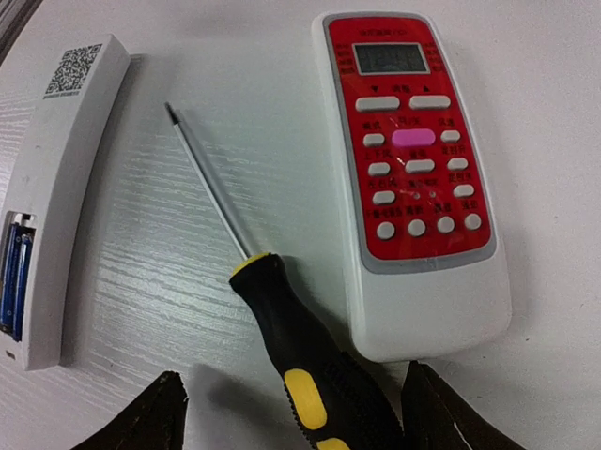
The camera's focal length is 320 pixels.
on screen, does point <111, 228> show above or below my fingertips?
Point <111, 228> appears above the fingertips in the image.
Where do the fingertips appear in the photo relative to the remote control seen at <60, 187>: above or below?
The fingertips appear below the remote control seen at <60, 187> in the photo.
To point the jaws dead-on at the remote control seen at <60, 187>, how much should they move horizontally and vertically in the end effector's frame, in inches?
Move 3.5 in left and 2.2 in up.
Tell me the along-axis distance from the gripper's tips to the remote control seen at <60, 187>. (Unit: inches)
The remote control seen at <60, 187>: 1.5 in.
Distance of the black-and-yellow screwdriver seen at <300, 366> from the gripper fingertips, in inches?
That's about 0.7 in.
